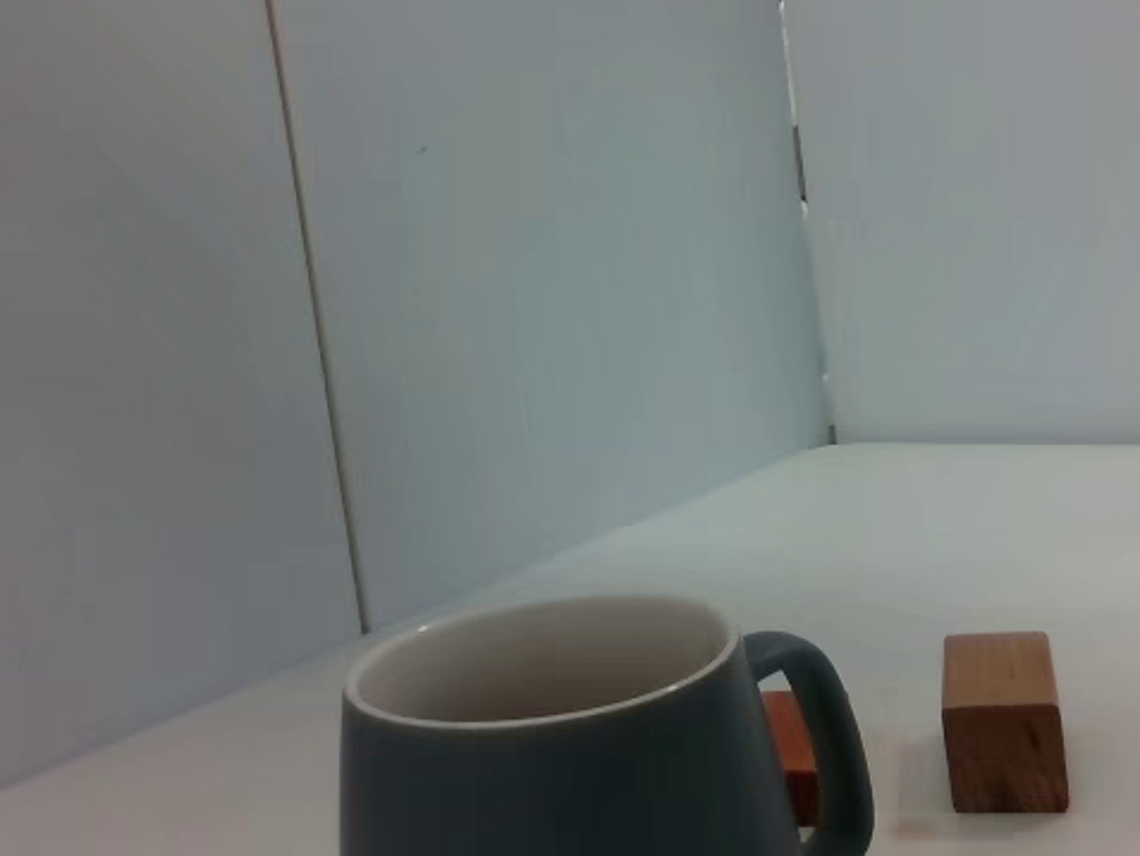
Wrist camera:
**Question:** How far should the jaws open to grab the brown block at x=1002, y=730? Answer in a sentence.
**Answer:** To fit around the brown block at x=1002, y=730, the fingers should spread 29 millimetres.

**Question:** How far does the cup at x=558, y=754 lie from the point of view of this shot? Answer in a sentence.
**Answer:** The depth of the cup at x=558, y=754 is 240 millimetres.

